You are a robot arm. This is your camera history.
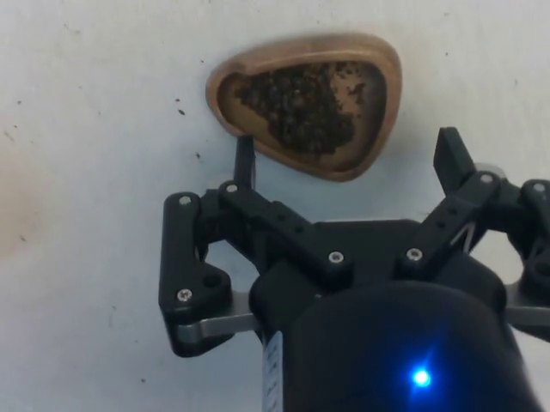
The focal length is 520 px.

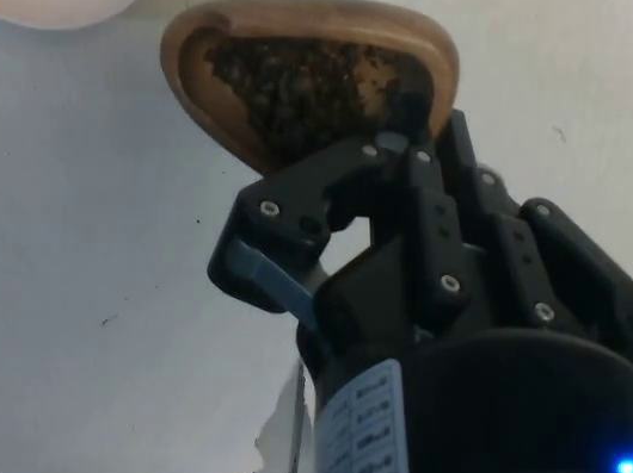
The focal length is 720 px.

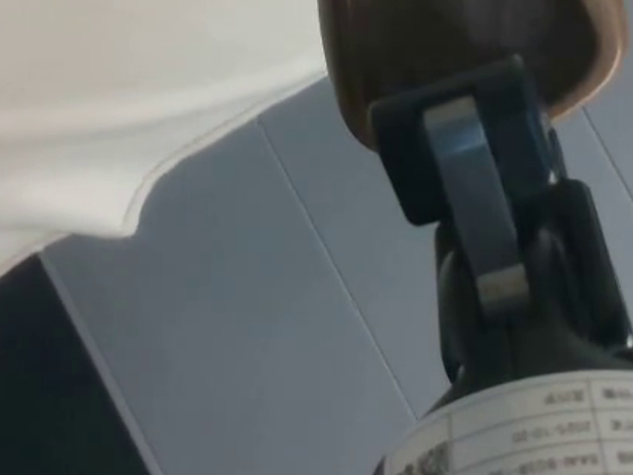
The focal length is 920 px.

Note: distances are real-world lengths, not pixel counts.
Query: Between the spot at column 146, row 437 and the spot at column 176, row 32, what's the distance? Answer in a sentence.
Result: A straight line from the spot at column 146, row 437 to the spot at column 176, row 32 would be 105.9 centimeters long.
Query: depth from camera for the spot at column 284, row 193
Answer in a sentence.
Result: From the viewpoint of this photo, the spot at column 284, row 193 is 130.1 centimeters away.
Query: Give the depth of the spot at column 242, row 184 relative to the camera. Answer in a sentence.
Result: In this image, the depth of the spot at column 242, row 184 is roughly 132.2 centimeters.
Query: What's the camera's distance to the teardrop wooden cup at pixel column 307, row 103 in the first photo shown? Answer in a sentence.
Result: From the lens, the teardrop wooden cup at pixel column 307, row 103 in the first photo shown is about 27.2 centimeters away.
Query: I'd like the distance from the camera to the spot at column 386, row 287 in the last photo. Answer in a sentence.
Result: Seen from the camera, the spot at column 386, row 287 in the last photo lies at a depth of 126.3 centimeters.
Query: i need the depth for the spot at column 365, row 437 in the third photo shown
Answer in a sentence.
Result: The camera sees the spot at column 365, row 437 in the third photo shown at a depth of 129.7 centimeters.
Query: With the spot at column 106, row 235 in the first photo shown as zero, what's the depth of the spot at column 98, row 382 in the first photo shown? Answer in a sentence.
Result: The distance from the camera to the spot at column 98, row 382 in the first photo shown exceeds that to the spot at column 106, row 235 in the first photo shown by 8.3 centimeters.
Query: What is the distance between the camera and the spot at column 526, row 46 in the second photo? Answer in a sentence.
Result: The spot at column 526, row 46 in the second photo is at a depth of 44.9 centimeters.
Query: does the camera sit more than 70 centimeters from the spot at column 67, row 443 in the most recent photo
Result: yes
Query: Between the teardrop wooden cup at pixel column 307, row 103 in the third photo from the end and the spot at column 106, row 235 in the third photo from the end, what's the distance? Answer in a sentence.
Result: Between the teardrop wooden cup at pixel column 307, row 103 in the third photo from the end and the spot at column 106, row 235 in the third photo from the end, the distance is 15.5 centimeters.
